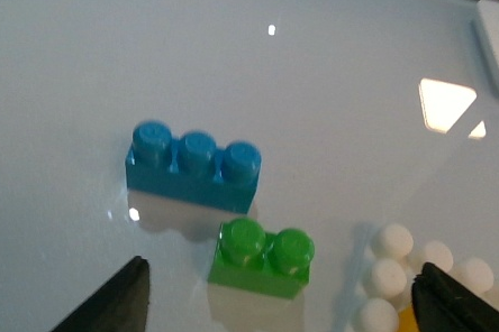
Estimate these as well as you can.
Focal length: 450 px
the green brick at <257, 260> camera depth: 28 centimeters
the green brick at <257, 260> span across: 6 centimeters
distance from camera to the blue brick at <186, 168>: 31 centimeters
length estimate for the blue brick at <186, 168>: 9 centimeters
